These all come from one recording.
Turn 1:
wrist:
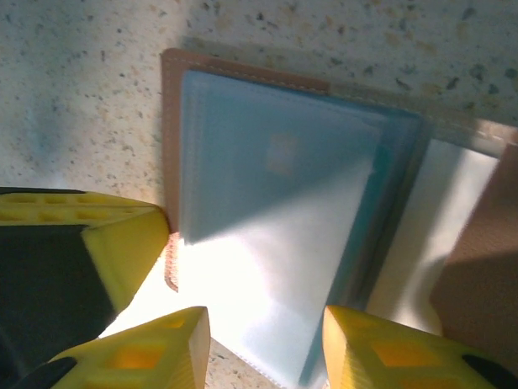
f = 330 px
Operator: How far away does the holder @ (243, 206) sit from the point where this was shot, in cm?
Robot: 10.2 cm.
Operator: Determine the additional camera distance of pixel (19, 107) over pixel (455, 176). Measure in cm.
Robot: Estimated 10.9 cm.
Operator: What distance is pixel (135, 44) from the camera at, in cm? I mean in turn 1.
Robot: Depth: 12.2 cm.
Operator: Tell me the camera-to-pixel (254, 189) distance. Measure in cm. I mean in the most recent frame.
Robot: It's 9.7 cm away.
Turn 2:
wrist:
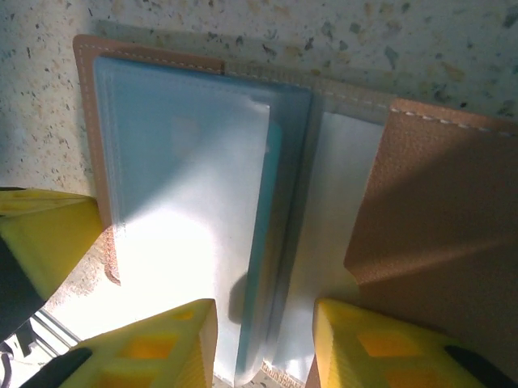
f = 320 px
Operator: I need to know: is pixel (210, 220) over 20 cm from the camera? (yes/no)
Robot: No.
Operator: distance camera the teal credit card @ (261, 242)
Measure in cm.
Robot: I'd estimate 8.6 cm.
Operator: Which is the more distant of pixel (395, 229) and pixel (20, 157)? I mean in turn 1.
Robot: It's pixel (20, 157).
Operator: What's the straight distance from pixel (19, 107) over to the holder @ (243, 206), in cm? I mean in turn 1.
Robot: Somewhere around 16.5 cm.
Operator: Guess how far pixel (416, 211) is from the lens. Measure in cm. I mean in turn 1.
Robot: I'd say 8.4 cm.
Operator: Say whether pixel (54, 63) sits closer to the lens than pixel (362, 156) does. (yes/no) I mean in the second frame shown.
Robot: No.
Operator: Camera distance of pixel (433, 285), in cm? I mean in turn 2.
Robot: Its depth is about 7.0 cm.
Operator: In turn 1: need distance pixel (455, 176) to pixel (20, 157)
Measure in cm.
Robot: About 23.4 cm apart.
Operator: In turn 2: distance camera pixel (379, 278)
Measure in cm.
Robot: Looks like 7.7 cm.
